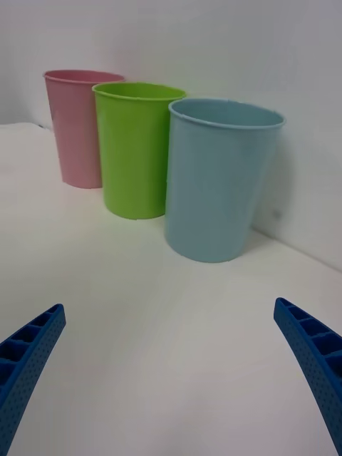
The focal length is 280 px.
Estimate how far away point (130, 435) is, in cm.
25.7
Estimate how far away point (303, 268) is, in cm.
47.3
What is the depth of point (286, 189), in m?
0.481
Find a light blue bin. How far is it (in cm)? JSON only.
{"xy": [217, 165], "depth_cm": 36.4}
